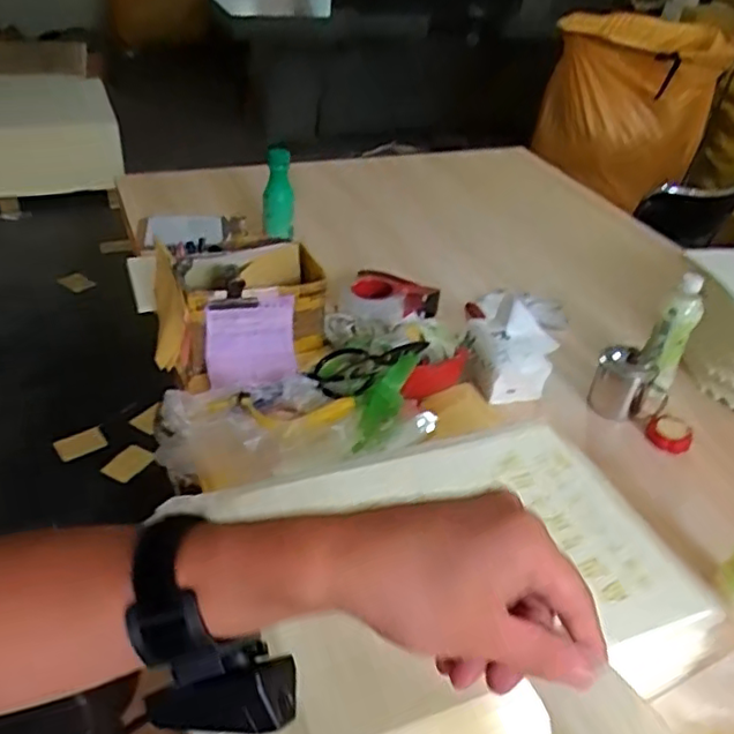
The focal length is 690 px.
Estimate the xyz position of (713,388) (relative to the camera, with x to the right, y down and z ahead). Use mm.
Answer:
(595, 37, 1184)

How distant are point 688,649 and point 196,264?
2.725 feet

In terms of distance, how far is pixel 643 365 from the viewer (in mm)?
1095

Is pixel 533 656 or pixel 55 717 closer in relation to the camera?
pixel 533 656

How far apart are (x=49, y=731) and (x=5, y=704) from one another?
1.27m

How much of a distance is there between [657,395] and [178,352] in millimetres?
760

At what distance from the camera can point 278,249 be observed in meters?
1.14

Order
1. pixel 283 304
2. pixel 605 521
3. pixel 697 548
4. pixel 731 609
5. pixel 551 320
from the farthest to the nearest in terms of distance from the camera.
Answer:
pixel 551 320 → pixel 283 304 → pixel 697 548 → pixel 731 609 → pixel 605 521

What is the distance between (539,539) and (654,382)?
90.9 cm

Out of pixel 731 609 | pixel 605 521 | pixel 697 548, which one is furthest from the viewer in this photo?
pixel 697 548

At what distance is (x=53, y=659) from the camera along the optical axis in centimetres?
32.7

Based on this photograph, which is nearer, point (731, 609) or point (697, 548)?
point (731, 609)

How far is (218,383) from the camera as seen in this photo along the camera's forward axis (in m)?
1.09

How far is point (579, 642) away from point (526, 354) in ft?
2.72

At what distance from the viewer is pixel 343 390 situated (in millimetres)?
1017

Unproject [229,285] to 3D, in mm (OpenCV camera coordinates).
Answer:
(-203, -120, 1016)

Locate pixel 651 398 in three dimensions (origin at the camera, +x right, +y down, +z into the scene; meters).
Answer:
(0.456, 0.051, 1.105)

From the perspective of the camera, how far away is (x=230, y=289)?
3.330ft

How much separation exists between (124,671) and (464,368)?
0.81 m

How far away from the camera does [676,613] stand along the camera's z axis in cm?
61.1

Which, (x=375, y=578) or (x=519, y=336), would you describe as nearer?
(x=375, y=578)

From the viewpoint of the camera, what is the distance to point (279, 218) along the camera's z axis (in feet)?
4.67

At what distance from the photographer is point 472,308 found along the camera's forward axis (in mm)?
1314
